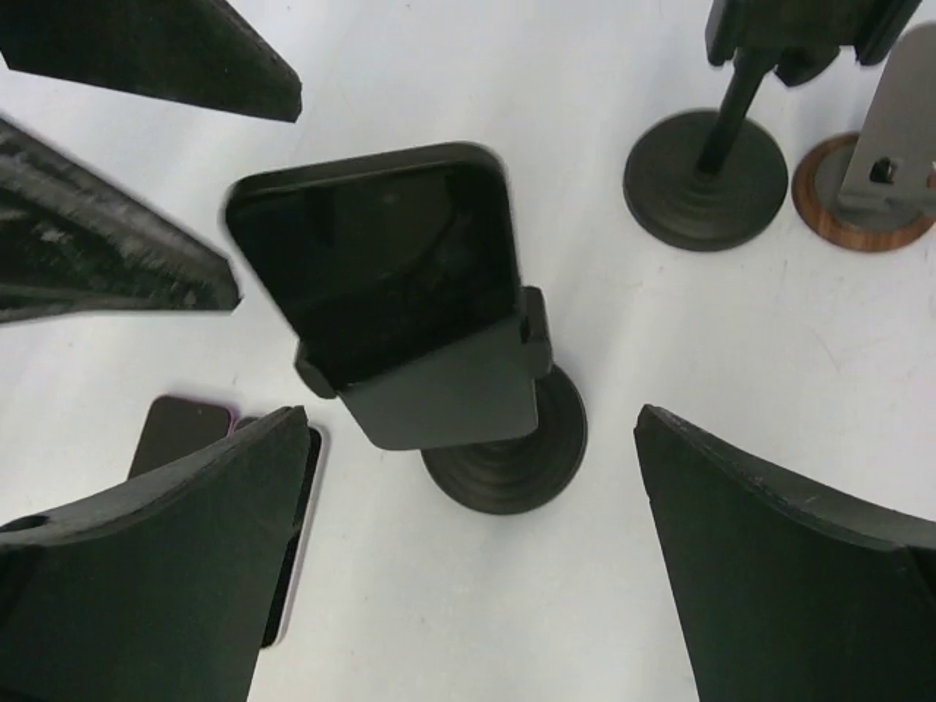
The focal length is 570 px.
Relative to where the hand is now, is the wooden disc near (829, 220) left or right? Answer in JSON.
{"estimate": "right"}
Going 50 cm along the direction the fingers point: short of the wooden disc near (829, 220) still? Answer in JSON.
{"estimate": false}
